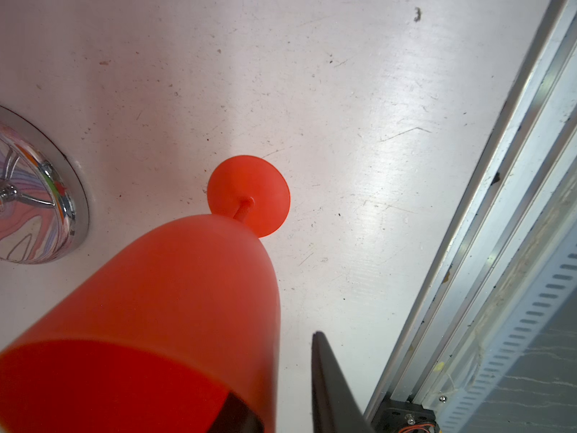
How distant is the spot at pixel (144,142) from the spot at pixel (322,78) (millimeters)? ~153 millimetres
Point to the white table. (367,150)
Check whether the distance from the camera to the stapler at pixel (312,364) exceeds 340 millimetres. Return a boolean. I can't tell, because I don't see any stapler.
